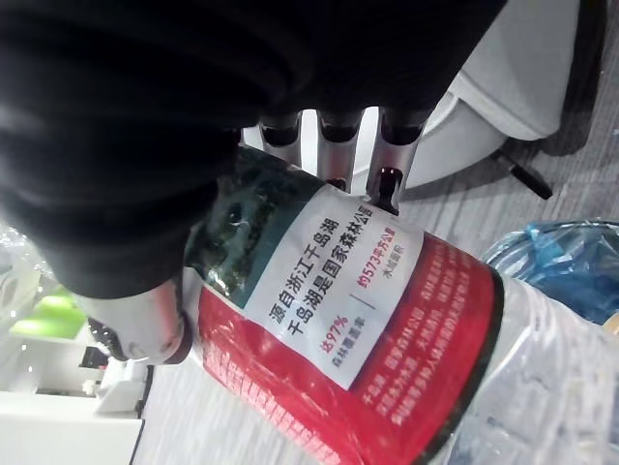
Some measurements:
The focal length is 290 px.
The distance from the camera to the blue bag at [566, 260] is 29.2 cm.
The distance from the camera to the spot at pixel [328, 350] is 7.5 cm.
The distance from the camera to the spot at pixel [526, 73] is 41.8 cm.
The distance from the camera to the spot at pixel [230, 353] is 8.4 cm.
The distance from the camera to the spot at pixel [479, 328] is 7.8 cm.
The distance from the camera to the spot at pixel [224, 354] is 8.5 cm.
